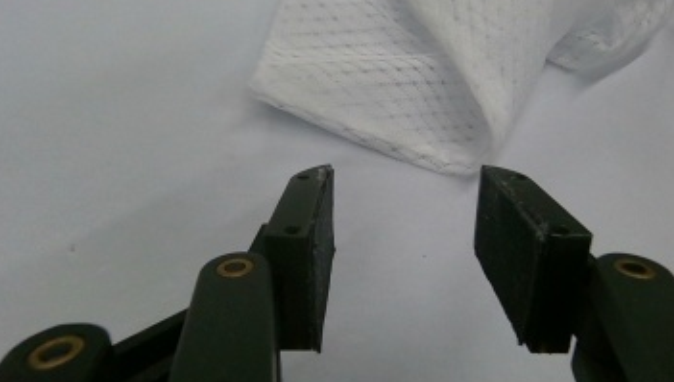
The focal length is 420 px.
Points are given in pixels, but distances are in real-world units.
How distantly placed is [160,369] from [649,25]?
251 mm

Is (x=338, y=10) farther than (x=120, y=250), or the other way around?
(x=338, y=10)

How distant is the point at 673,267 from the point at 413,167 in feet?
0.395

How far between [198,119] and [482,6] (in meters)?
0.118

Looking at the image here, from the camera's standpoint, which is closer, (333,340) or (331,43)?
(333,340)

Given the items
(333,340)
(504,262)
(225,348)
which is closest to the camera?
(225,348)

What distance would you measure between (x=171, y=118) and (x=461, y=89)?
11.2 cm

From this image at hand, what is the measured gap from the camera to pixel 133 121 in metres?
0.152

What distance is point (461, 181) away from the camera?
165mm

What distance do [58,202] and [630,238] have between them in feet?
0.712

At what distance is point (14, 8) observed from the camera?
0.535ft

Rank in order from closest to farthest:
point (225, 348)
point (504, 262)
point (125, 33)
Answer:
point (225, 348), point (504, 262), point (125, 33)

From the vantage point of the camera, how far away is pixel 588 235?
0.232ft

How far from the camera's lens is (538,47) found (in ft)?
0.543

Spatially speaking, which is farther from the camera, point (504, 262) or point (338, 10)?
point (338, 10)

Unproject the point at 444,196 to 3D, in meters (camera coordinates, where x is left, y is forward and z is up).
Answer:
(-0.042, 0.161, -0.002)

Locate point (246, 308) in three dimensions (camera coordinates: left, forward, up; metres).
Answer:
(0.014, 0.064, -0.018)

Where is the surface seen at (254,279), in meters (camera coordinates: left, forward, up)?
(0.014, 0.070, -0.015)

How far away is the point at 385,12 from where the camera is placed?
0.602 ft

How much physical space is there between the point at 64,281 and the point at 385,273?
10.0cm

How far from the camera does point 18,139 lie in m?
0.144

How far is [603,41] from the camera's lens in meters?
0.189

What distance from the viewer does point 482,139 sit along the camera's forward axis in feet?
0.533
